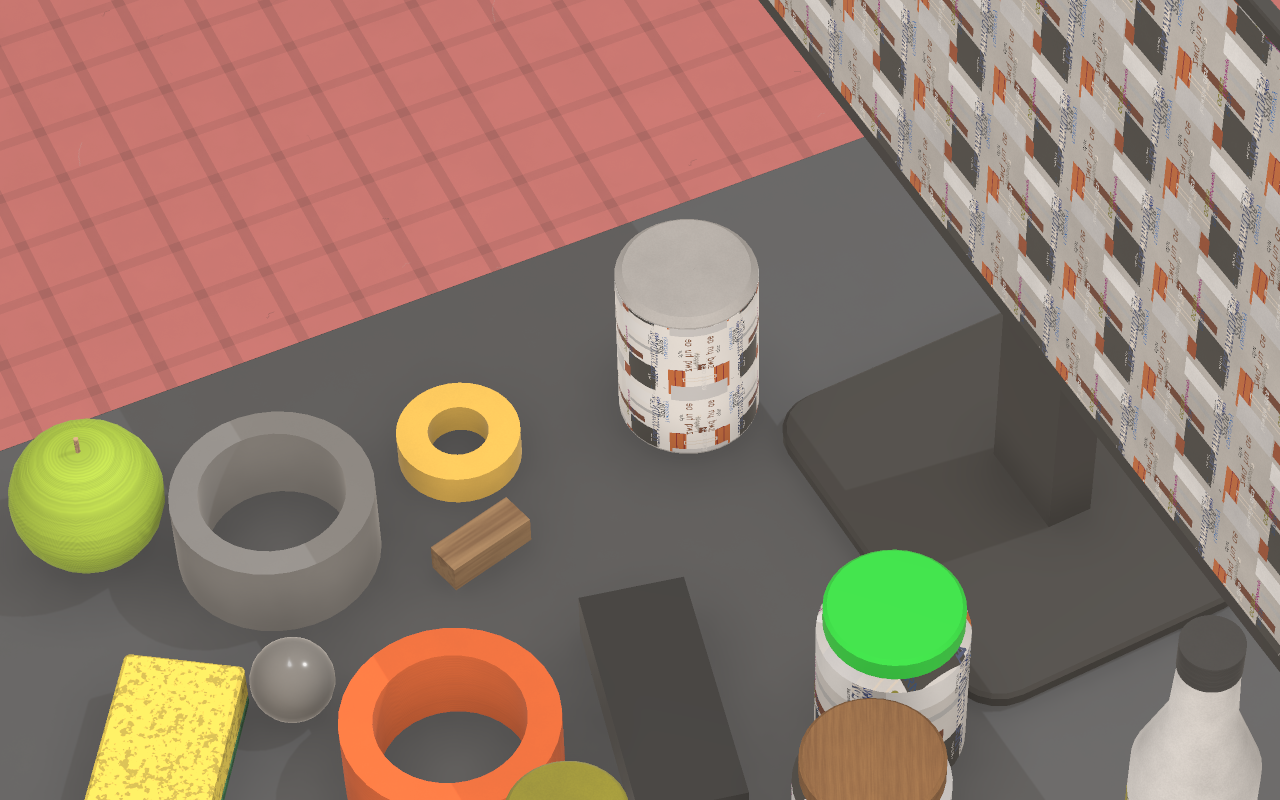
(1) Estimate how far from the lens the ball at x=292, y=679 is. Round it.
Solution: 2.1 meters
(2) How much distance separates the camera from the surface at x=68, y=287? Round it.
Solution: 3.2 meters
(3) In this picture, how far from the camera is the jar at x=896, y=640? Round it.
Solution: 2.1 meters
(4) How far away from the viewer does the monitor at x=1103, y=305 sit? Round it.
Solution: 2.0 meters
(5) If you stretched a string from the monitor at x=1103, y=305 straight to the jar at x=896, y=640, how long would it be? Round it.
Solution: 0.2 meters
(6) how far away is the surface at x=163, y=113 from the camera in this shot
Round it.
Solution: 3.3 meters
(7) Tell me the distance between the surface at x=707, y=17 and the surface at x=177, y=469. Round it.
Solution: 1.2 meters
(8) Kindly provide the distance between the ball at x=292, y=679 and the surface at x=681, y=702. Round it.
Solution: 0.2 meters
